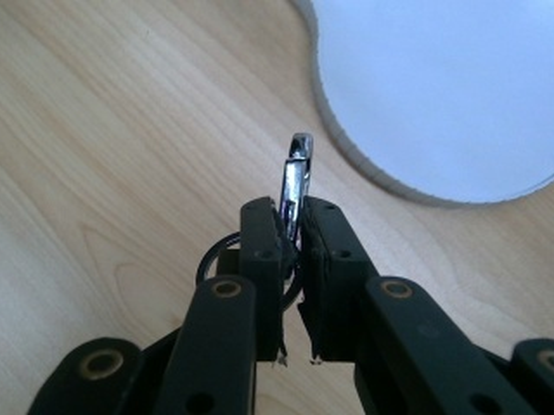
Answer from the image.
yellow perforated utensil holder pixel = Can't see any yellow perforated utensil holder
